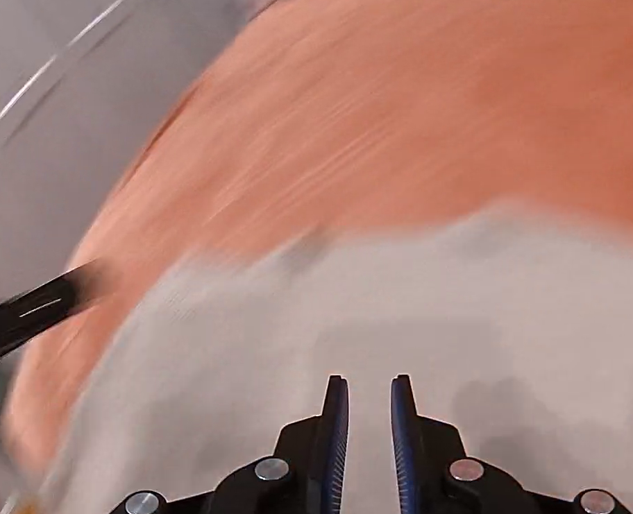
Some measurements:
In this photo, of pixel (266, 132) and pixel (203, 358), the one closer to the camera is pixel (203, 358).
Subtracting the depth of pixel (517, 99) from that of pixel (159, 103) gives 1145mm.
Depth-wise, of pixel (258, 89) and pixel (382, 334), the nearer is pixel (382, 334).
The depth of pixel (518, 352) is 189mm.
